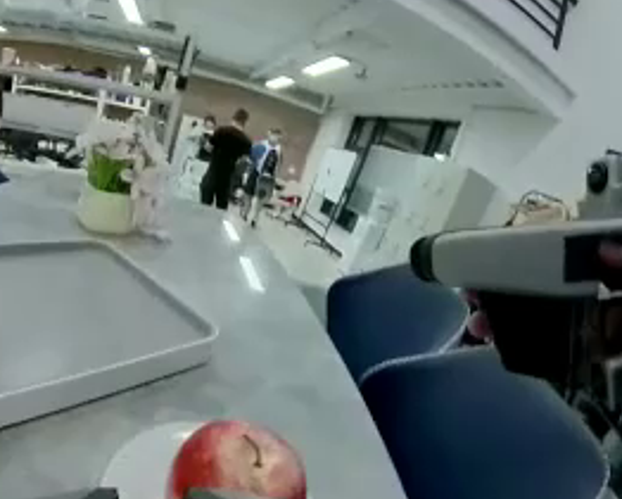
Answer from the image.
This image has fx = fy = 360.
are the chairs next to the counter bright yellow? no, they're dark blue
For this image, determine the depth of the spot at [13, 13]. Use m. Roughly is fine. Around 1.9 metres
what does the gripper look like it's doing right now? probably reaching for the apple
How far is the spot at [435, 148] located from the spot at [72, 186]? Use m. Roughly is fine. Around 5.2 metres
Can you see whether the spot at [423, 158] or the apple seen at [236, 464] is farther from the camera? The spot at [423, 158]
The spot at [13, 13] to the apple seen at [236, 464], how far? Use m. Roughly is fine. Around 3.2 metres
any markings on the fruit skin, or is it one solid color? red with a pale yellowish patch
